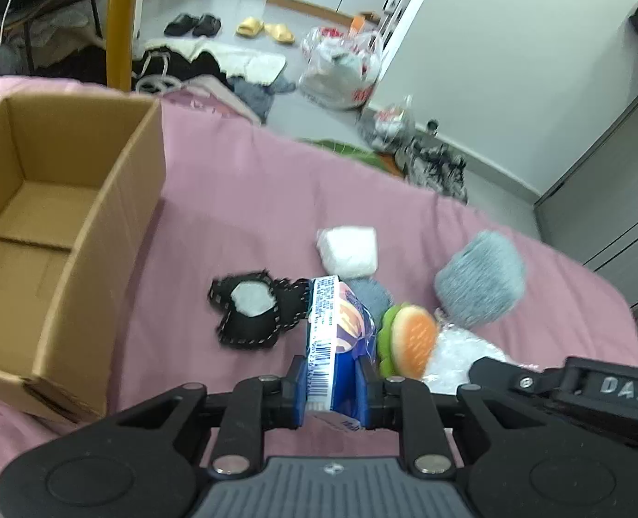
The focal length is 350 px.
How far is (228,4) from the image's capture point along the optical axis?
1726 mm

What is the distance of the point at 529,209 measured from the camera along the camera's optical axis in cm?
137.9

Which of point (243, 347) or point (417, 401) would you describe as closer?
point (417, 401)

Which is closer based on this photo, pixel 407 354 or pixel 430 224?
pixel 407 354

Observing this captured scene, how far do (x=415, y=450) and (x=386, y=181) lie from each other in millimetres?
325

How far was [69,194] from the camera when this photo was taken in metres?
0.234

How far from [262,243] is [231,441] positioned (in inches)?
8.34

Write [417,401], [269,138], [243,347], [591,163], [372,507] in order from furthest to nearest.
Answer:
[591,163] → [269,138] → [243,347] → [417,401] → [372,507]

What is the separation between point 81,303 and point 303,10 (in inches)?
96.53

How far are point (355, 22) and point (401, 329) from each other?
5.563ft

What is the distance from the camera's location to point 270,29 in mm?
1503

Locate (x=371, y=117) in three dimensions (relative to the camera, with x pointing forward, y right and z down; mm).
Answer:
(1196, 189, -528)

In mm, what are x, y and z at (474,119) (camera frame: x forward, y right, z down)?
(1166, 599, -556)

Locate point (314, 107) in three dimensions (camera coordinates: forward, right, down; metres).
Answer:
(1.224, -0.020, -0.578)

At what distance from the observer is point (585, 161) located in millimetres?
1097

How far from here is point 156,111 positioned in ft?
0.649

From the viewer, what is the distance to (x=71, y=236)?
0.216m

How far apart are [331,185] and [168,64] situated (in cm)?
95.6

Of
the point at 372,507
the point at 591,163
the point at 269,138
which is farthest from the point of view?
the point at 591,163

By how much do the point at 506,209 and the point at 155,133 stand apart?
1.416 meters

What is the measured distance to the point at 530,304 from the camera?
33.0 cm

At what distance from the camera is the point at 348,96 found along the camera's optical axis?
119.2cm
